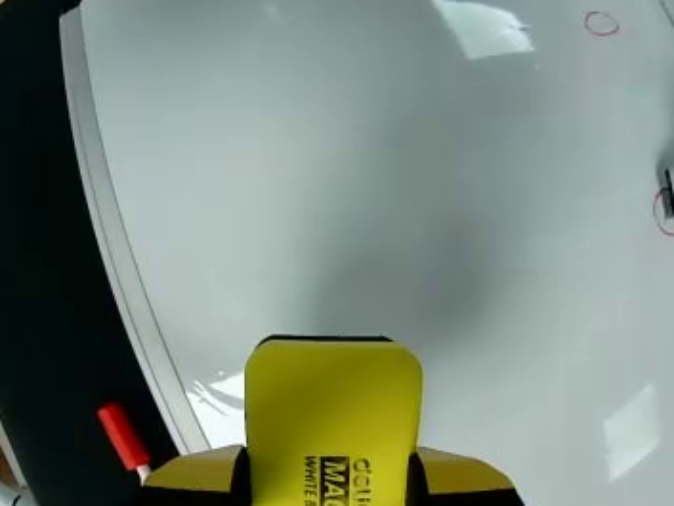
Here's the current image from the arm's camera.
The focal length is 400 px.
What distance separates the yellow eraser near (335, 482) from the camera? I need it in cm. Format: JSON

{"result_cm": 9.2}

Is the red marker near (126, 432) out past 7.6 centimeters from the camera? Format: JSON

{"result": true}

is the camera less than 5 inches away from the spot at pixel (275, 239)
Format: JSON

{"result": false}

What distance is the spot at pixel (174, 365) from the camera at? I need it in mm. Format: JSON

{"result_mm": 188}

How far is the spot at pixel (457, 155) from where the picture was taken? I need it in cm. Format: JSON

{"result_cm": 20.9}

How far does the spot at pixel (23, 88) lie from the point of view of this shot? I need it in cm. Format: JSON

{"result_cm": 20.1}

